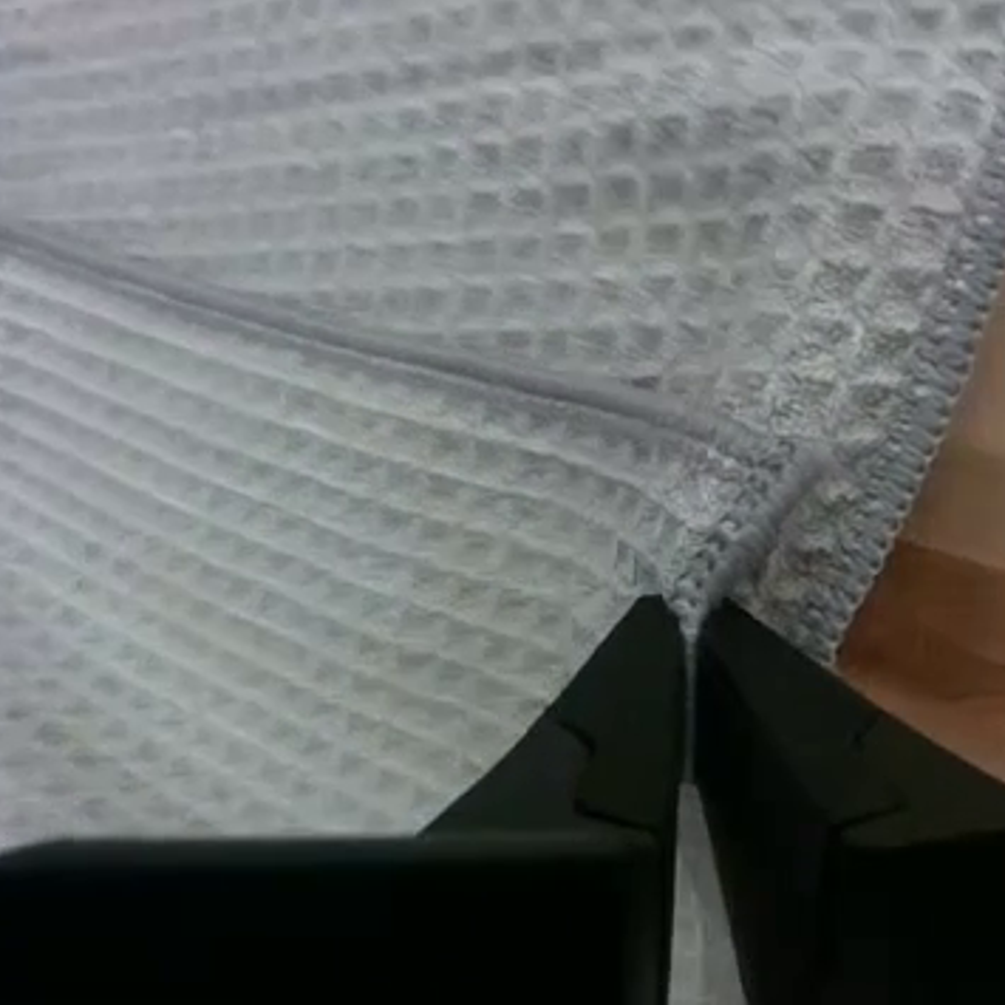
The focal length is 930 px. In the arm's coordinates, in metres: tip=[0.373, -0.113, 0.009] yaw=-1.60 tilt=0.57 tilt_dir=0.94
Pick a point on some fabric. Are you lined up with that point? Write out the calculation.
Fabric: at (318, 329)
Going straight down, the gripper lands at: (743, 629)
Offset right in the image ~ -0.069 m
Offset up in the image ~ 0.042 m
Image right, in the arm's axes = (cos(yaw), sin(yaw)) = (cos(-1.60), sin(-1.60)) = (-0.029, -1.000)
Image up, in the arm's axes = (-sin(yaw), cos(yaw)) = (1.000, -0.029)
Move = offset right * image right + offset up * image up = -0.069 * (-0.029, -1.000) + 0.042 * (1.000, -0.029) = (0.044, 0.068) m
Target = tip + move = (0.373, -0.113) + (0.044, 0.068) = (0.417, -0.045) m
Length of the move = sqrt(0.044**2 + 0.068**2) = 0.081 m
Lined up (within 0.02 m)? 0.081 >= 0.02, so no
